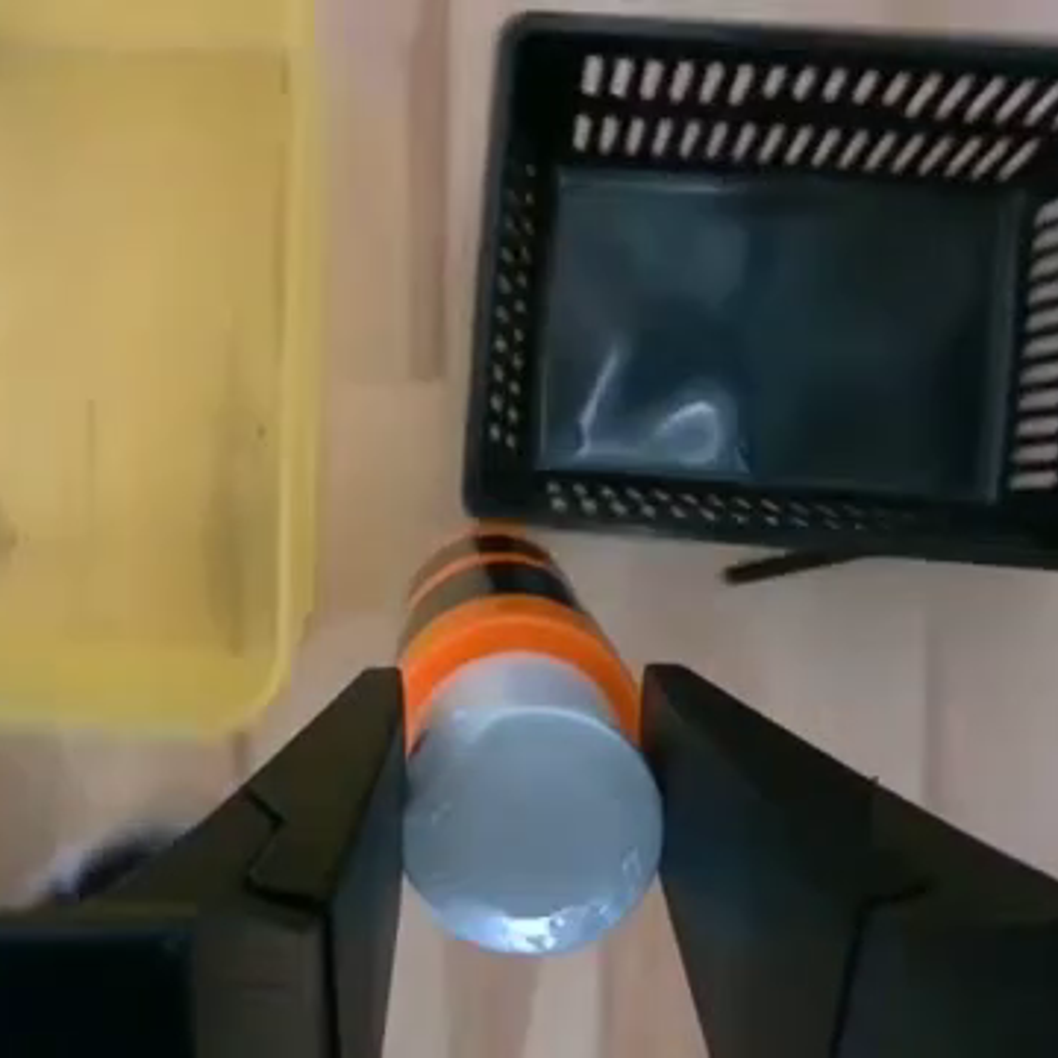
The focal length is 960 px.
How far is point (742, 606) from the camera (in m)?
0.260
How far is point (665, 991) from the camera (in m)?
0.264
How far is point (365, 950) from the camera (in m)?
0.074
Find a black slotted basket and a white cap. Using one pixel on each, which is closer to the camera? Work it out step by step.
Black slotted basket: pixel (847, 236), depth ≈ 25.3 cm
White cap: pixel (533, 794), depth ≈ 9.1 cm
Compare the depths: 9.1 < 25.3
Closer to the camera: white cap
